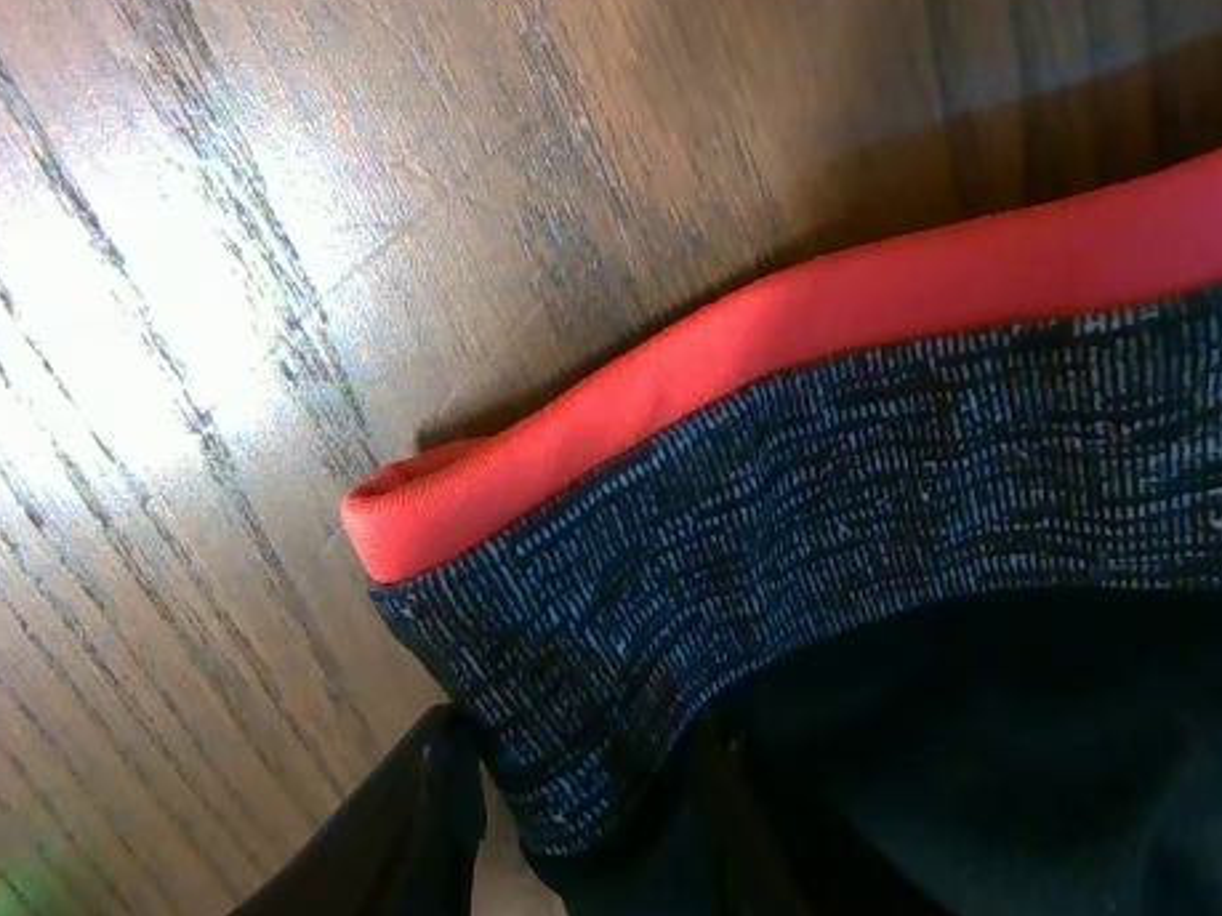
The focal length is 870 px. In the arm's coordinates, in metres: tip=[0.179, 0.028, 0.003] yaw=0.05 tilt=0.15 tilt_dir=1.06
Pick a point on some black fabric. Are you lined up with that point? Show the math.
Black fabric: pixel (1178, 443)
Spot straight below the gripper: (575, 686)
Error right in the picture: about 0.065 m
Error up in the picture: about 0.033 m
Picture right, in the arm's axes = (cos(yaw), sin(yaw)) = (cos(0.05), sin(0.05)) = (0.999, 0.050)
Picture up, in the arm's axes = (-sin(yaw), cos(yaw)) = (-0.050, 0.999)
Move = error right * picture right + error up * picture up = 0.065 * (0.999, 0.050) + 0.033 * (-0.050, 0.999) = (0.063, 0.036) m
Target = tip + move = (0.179, 0.028) + (0.063, 0.036) = (0.242, 0.064) m
Distance to move = sqrt(0.063^2 + 0.036^2) = 0.073 m
Lined up (within 0.02 m)? 0.073 >= 0.02, so no
